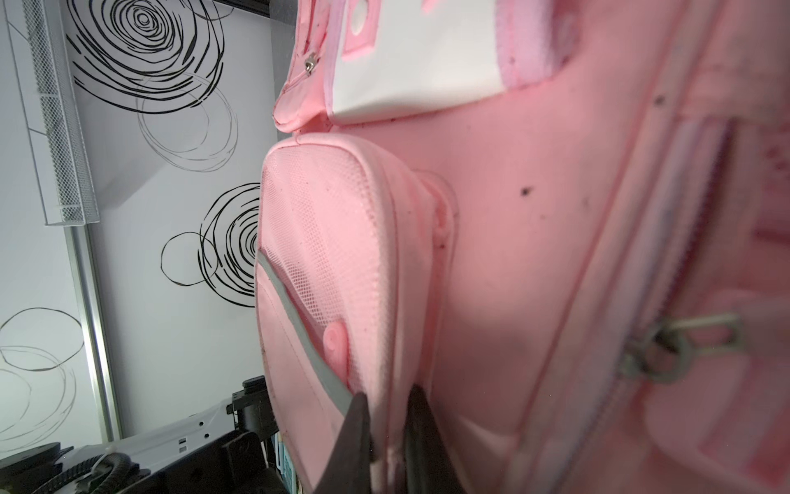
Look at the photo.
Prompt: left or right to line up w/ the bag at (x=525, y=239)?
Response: right

